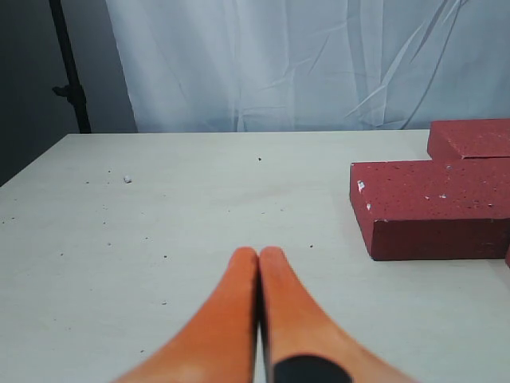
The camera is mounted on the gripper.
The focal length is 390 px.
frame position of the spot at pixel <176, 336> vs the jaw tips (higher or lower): Lower.
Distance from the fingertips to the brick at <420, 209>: 31 centimetres.
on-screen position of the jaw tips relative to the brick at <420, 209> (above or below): Below.
